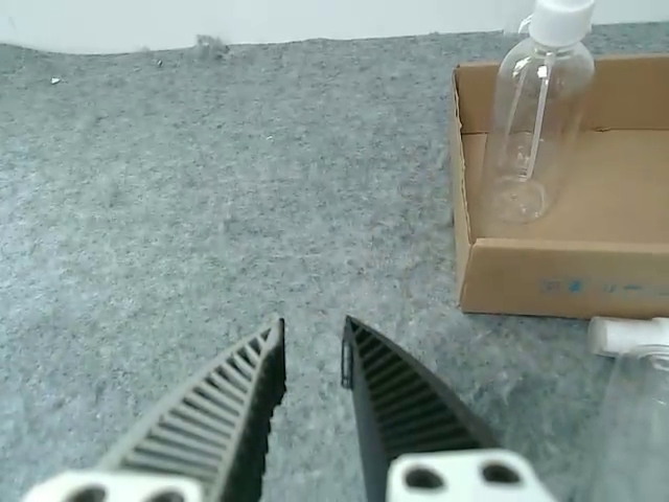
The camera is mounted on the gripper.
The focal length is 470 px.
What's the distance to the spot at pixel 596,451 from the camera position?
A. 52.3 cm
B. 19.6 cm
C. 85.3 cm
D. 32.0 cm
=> B
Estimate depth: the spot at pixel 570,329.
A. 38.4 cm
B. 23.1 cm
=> B
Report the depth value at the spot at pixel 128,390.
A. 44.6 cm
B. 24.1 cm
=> B
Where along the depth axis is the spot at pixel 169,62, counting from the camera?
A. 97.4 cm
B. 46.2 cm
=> B
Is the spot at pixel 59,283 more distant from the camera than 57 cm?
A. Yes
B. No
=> B
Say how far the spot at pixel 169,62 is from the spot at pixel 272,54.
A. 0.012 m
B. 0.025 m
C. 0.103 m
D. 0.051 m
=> C
